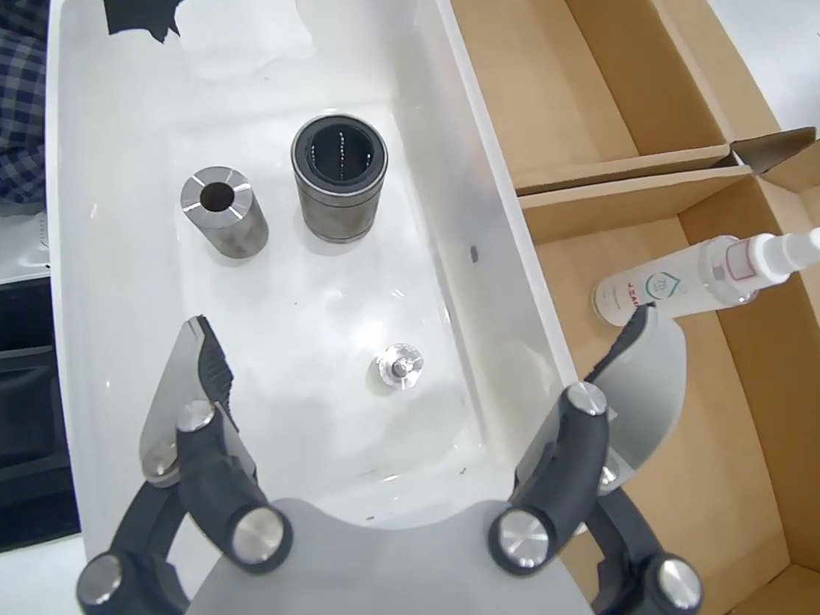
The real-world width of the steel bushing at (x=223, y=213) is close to 0.036 m.
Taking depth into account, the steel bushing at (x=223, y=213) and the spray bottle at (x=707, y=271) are 0.262 m apart.
